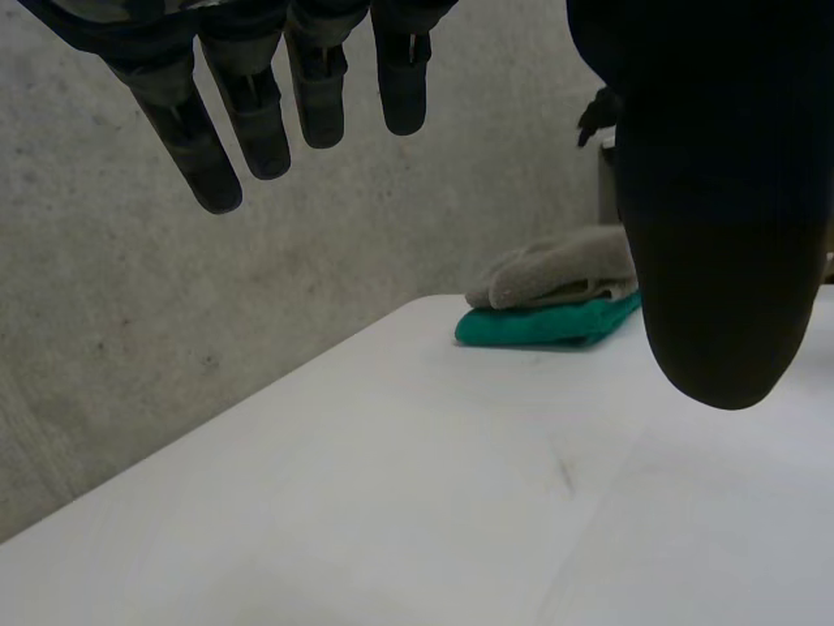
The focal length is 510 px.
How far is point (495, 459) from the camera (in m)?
0.444
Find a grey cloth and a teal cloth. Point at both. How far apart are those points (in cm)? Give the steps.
Grey cloth: at (577, 266), depth ≈ 61.1 cm
Teal cloth: at (583, 325), depth ≈ 56.9 cm
Difference across the image ≈ 7.0 cm
Depth difference = 61.1 - 56.9 = 4.2 cm
Straight-line distance = sqrt(difference across the image^2 + depth difference^2) = sqrt(7.0^2 + 4.2^2) = 8.2 cm
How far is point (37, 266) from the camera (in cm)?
56.2
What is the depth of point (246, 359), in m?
0.752
